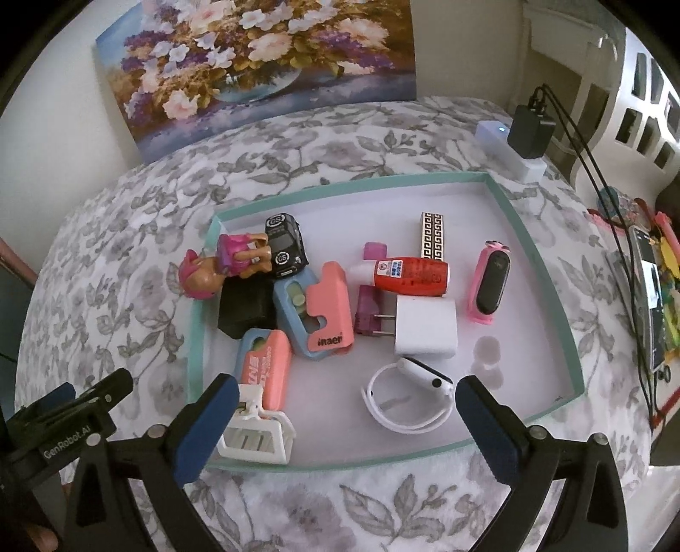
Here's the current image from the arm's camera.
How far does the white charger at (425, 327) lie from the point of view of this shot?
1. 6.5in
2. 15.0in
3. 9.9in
1
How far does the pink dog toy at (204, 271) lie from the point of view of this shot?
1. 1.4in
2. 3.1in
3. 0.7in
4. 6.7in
4
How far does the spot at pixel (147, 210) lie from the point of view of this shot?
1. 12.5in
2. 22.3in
1
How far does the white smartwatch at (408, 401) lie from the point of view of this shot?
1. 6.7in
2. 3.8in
1
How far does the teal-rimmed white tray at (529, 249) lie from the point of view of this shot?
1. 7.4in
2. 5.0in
1
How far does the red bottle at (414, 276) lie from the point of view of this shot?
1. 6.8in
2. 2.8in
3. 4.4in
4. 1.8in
1
